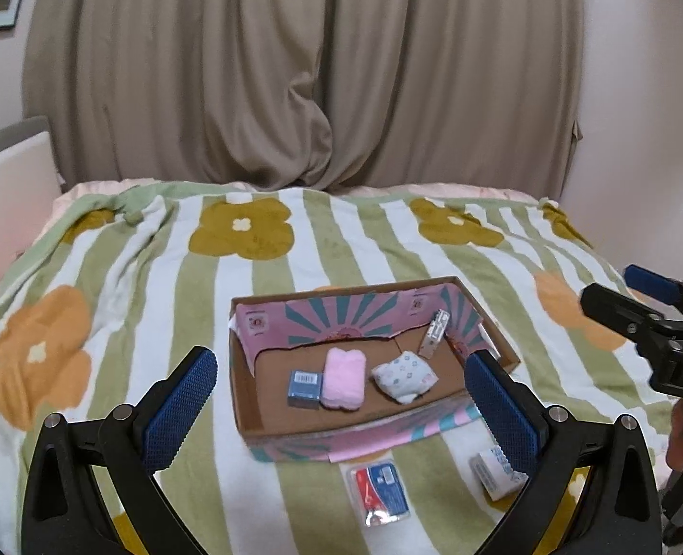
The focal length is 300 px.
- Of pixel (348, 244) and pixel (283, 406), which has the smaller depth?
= pixel (283, 406)
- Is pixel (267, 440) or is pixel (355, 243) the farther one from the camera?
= pixel (355, 243)
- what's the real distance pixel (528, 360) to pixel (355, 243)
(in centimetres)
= 43.9
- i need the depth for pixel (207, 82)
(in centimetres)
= 65.3
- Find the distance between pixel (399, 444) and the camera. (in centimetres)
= 31.6
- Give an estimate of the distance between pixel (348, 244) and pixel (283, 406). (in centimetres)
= 40.4
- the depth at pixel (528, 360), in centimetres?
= 42.3
